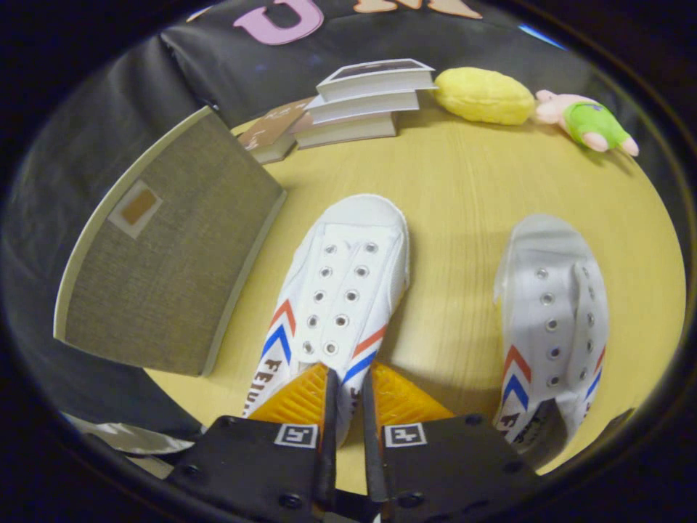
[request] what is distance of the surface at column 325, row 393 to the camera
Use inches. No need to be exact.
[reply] Depth: 4 in.
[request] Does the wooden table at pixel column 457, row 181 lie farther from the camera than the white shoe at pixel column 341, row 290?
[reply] Yes.
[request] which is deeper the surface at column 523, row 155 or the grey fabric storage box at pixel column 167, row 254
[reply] I'd go with the surface at column 523, row 155.
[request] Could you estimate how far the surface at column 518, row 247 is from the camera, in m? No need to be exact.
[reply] Close to 0.13 m.
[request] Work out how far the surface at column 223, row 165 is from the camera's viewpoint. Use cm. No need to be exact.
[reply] Close to 20 cm.
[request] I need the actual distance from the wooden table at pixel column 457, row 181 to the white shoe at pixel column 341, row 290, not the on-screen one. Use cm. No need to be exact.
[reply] Estimated: 20 cm.
